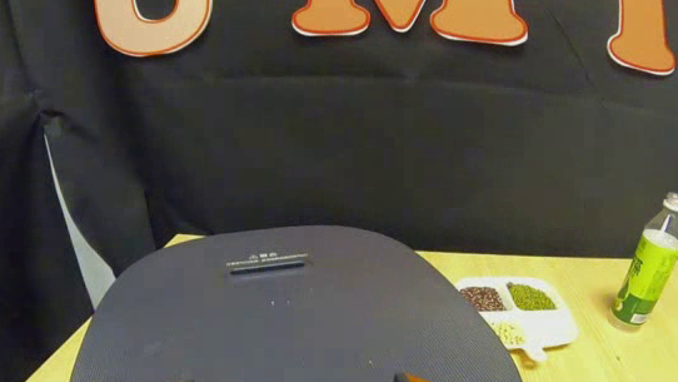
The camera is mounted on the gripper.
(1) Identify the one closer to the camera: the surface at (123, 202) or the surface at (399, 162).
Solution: surface at (399, 162)
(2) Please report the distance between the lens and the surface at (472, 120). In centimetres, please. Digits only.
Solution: 59.1
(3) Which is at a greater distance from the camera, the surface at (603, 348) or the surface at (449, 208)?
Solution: surface at (449, 208)
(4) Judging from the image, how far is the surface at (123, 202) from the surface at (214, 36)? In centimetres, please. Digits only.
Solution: 54.2
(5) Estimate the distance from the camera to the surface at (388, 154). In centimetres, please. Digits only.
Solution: 64.6
